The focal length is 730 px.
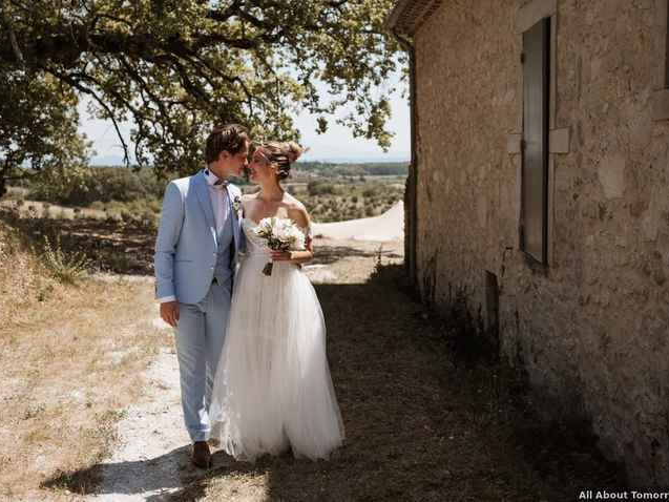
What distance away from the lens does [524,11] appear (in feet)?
19.2

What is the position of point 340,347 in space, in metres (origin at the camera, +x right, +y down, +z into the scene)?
(0.07, 1.05, 7.94)

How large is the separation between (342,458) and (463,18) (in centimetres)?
536

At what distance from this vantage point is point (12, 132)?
1539 centimetres

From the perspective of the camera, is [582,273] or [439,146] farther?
[439,146]

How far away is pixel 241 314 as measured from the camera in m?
4.79

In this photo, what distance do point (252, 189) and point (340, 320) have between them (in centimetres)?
6075

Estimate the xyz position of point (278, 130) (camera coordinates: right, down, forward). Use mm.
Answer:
(-1210, -2612, 15732)

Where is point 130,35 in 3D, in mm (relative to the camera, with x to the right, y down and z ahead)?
(-3860, -4088, 13672)

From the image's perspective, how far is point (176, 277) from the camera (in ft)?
15.5

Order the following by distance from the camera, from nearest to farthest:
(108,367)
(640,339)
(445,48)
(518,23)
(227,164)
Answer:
(640,339) → (227,164) → (518,23) → (108,367) → (445,48)

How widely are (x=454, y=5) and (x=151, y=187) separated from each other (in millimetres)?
34965

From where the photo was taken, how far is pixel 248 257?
4.88 meters

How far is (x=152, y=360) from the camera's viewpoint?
24.5 feet

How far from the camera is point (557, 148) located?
16.8ft

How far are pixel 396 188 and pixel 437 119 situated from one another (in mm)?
58028

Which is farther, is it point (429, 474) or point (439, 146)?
point (439, 146)

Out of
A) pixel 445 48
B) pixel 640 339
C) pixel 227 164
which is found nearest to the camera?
pixel 640 339

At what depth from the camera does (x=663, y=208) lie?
3661 mm

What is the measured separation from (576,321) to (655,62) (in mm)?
1865

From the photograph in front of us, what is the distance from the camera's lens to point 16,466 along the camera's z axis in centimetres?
479

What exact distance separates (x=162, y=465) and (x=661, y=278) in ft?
11.0

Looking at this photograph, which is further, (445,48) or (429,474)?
(445,48)
